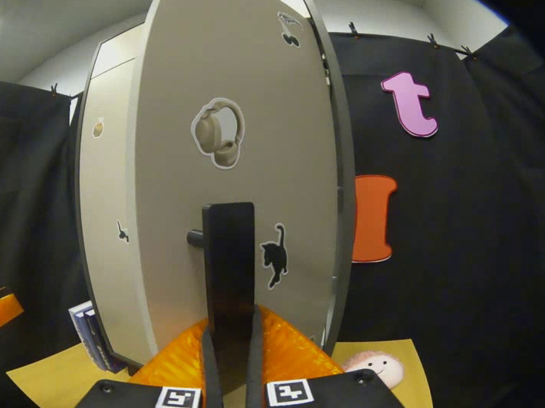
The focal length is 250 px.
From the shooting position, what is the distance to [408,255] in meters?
0.604

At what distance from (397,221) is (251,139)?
0.590m

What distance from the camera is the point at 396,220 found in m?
0.606

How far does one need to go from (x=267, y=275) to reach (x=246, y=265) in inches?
1.56

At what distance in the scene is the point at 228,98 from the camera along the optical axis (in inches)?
5.10

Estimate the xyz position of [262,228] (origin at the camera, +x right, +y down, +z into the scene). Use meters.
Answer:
(-0.006, 0.017, 0.147)

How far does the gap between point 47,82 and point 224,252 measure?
1446 millimetres

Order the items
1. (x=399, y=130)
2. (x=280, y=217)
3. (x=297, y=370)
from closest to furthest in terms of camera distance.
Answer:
(x=297, y=370)
(x=280, y=217)
(x=399, y=130)

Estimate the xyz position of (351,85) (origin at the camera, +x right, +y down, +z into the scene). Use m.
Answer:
(0.240, -0.380, 0.605)

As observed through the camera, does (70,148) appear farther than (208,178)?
Yes

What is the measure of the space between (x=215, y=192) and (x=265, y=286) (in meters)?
0.076

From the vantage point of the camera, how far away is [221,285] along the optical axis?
4.22 inches

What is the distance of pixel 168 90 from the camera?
101 millimetres

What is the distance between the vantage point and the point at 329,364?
7.8 cm

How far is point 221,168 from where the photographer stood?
12.6 cm

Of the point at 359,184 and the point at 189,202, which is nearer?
the point at 189,202

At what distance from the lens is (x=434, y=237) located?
588mm
